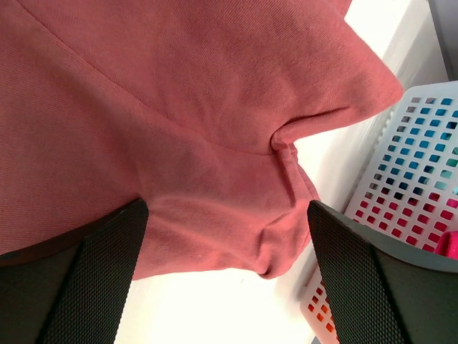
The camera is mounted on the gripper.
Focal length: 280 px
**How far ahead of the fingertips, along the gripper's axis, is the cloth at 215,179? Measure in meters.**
around 0.008 metres

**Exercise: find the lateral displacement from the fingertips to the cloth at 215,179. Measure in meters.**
left 0.005 metres

